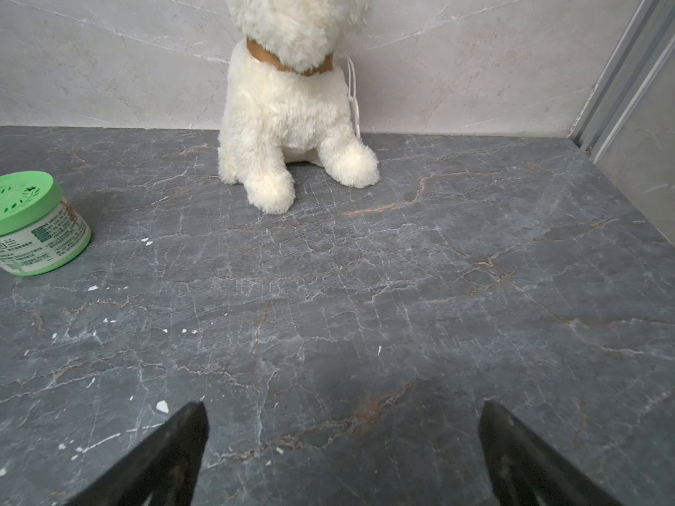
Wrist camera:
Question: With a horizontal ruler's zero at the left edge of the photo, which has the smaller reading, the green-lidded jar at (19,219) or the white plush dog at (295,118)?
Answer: The green-lidded jar.

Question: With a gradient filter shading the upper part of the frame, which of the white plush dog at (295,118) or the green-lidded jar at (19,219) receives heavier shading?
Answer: The white plush dog.

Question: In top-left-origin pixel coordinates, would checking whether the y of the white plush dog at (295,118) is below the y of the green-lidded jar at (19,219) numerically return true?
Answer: Yes.

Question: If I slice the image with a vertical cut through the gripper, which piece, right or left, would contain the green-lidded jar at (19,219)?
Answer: Left.

